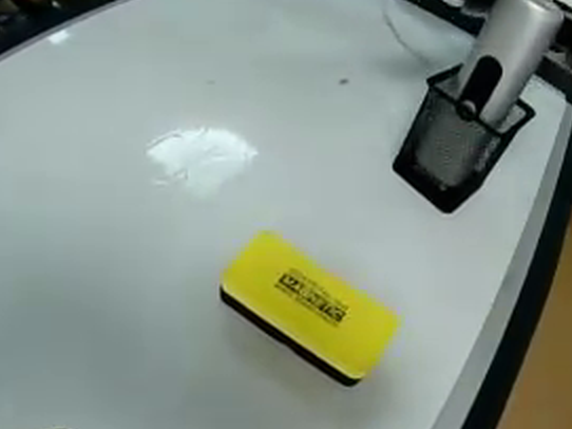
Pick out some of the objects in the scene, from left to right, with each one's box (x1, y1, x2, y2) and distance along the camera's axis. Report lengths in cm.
1. yellow whiteboard eraser: [220, 232, 399, 385], 26.3 cm
2. black mesh pen holder: [393, 68, 534, 213], 34.7 cm

